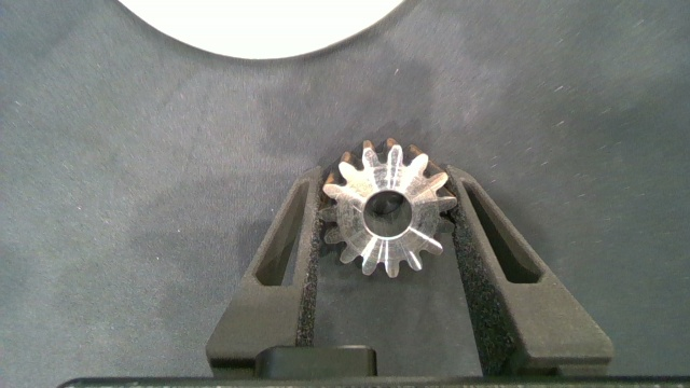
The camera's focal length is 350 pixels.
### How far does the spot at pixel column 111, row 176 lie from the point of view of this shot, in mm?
136 millimeters

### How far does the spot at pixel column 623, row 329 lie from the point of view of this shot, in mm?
140 millimeters

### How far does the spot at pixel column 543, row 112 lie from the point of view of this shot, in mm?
123 millimeters

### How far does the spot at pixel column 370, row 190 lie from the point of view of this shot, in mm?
109 millimeters

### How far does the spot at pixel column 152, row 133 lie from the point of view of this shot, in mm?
131 millimeters

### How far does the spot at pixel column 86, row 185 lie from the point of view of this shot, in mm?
137 millimeters

